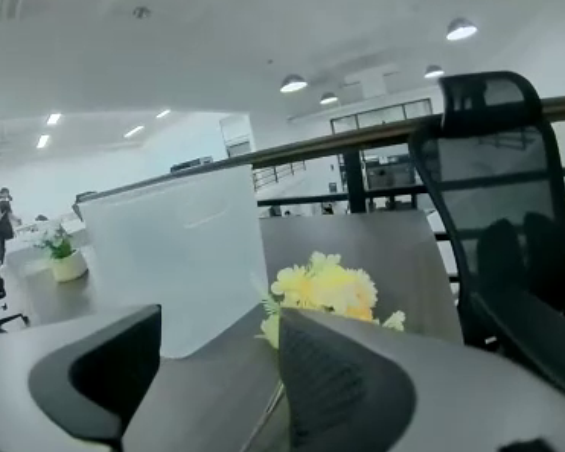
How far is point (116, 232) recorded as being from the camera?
22.0 cm

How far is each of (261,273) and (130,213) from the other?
0.25 meters

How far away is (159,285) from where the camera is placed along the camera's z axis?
0.26m

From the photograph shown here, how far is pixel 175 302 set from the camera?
10.82 inches

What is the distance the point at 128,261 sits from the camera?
0.23 m

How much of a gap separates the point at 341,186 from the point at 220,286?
7338 millimetres

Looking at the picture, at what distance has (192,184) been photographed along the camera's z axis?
259mm

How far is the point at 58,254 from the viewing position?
1.564 ft

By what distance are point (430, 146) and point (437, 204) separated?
147 millimetres

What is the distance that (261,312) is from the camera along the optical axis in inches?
15.09

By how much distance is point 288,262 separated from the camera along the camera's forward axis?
0.54 m

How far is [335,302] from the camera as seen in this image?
0.26 metres

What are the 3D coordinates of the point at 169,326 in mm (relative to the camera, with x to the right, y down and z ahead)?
(-143, 139, 274)

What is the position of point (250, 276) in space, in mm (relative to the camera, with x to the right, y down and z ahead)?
(-51, 85, 382)

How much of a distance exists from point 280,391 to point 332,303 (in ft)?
0.37

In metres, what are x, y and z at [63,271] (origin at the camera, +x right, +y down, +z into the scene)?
(-0.636, 0.165, 0.491)
